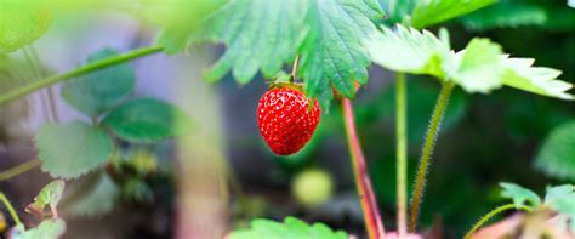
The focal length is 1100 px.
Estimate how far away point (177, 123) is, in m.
0.45
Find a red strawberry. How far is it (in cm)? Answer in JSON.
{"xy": [286, 119], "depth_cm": 36.3}
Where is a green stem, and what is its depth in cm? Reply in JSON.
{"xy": [428, 153], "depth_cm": 35.5}
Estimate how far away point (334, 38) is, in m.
0.34
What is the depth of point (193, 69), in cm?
58.7
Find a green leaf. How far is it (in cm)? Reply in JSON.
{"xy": [147, 120], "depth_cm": 44.6}
